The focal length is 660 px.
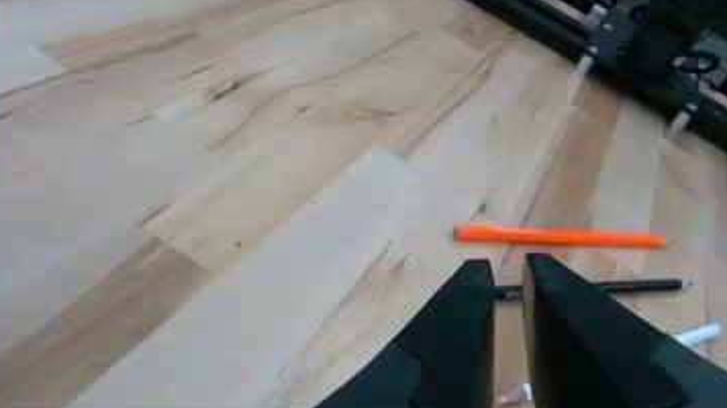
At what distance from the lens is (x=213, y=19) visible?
1.415ft

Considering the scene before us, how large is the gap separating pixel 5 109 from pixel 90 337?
0.126 metres

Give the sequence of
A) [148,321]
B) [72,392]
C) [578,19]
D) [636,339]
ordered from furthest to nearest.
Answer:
[578,19]
[148,321]
[72,392]
[636,339]

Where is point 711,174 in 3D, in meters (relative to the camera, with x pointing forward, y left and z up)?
(0.551, -0.307, 0.026)

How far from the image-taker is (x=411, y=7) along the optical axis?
58.2cm

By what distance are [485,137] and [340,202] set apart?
0.153m

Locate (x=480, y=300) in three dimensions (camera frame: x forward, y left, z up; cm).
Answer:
(8.5, -1.5, -1.3)

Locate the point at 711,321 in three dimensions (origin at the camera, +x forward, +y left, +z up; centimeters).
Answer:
(37.6, -20.8, -7.1)

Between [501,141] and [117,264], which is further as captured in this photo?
[501,141]

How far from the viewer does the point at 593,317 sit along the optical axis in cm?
7.8

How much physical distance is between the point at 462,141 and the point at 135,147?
0.205m

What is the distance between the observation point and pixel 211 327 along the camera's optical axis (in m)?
0.254

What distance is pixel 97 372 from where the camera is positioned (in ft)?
0.739

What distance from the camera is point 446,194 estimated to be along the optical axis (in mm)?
376

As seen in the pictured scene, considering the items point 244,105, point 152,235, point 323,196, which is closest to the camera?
point 152,235

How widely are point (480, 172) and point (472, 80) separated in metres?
0.130

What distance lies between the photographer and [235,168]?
32.8cm

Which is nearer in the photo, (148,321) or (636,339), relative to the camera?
(636,339)

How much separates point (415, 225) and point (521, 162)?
130mm

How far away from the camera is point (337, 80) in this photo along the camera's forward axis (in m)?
0.431

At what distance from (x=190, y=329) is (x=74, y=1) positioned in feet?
0.768

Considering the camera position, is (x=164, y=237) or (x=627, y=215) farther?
(x=627, y=215)

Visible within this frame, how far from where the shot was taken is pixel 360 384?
6.6 cm
